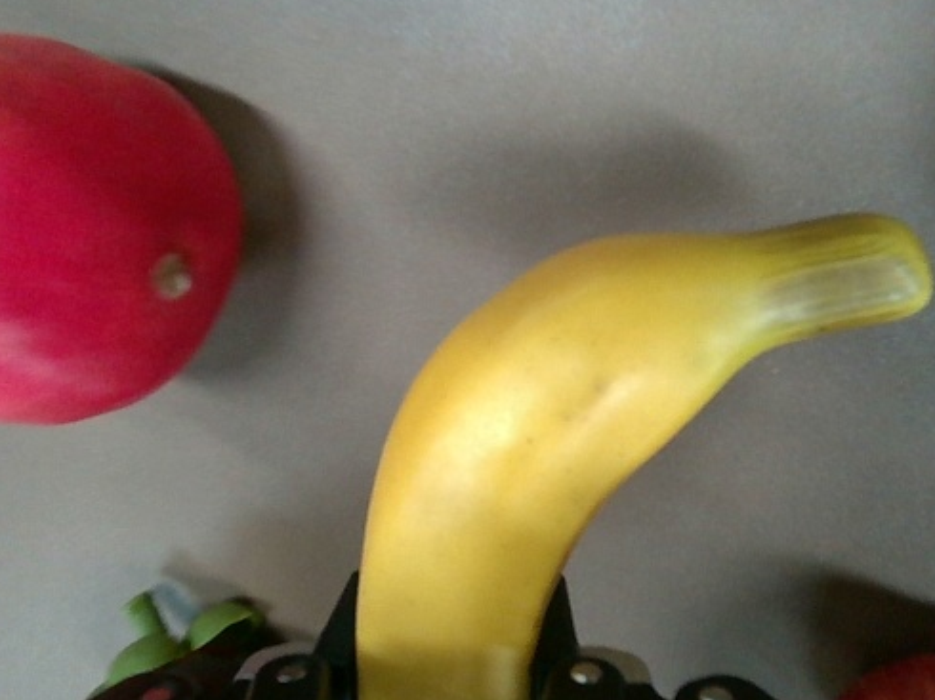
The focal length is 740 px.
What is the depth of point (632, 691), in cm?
11.9
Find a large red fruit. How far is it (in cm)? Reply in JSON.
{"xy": [41, 229], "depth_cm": 11.8}
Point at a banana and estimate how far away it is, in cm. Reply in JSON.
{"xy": [592, 430], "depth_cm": 11.4}
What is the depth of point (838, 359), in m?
0.162
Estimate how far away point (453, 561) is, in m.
0.117
